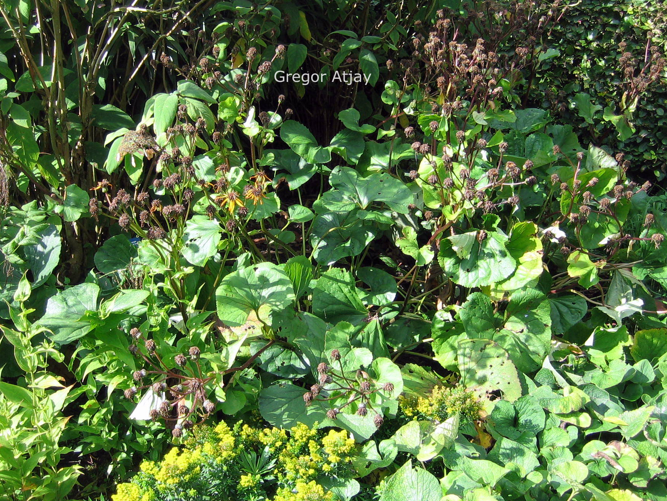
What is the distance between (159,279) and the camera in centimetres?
227

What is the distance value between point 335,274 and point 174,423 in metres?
0.75

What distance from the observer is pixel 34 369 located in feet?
6.13

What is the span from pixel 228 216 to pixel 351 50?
46.6 inches

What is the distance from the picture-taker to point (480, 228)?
239cm

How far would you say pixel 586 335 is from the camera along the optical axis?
7.96 ft

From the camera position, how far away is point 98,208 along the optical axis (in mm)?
2046

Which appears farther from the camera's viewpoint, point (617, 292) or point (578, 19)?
point (578, 19)

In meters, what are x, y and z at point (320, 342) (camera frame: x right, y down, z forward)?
(-0.04, 0.31, 2.09)

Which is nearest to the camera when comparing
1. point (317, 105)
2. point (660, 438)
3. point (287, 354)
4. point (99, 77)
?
point (660, 438)

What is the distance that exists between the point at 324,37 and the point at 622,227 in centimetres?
160

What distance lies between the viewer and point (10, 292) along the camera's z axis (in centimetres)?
220

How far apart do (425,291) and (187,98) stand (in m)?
1.18

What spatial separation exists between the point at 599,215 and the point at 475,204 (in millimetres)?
592

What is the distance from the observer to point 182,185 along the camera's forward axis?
6.73 feet

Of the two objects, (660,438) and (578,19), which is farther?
(578,19)

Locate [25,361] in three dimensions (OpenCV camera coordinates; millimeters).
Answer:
(-931, 335, 1867)

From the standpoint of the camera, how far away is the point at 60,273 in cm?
254

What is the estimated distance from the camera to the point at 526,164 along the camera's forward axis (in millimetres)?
2162

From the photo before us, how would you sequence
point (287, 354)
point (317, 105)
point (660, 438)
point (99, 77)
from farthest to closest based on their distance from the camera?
point (317, 105), point (99, 77), point (287, 354), point (660, 438)

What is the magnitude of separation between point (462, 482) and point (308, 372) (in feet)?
2.17

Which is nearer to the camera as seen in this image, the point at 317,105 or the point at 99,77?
the point at 99,77

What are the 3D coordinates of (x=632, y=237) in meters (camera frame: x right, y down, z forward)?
(1.11, -0.05, 2.33)
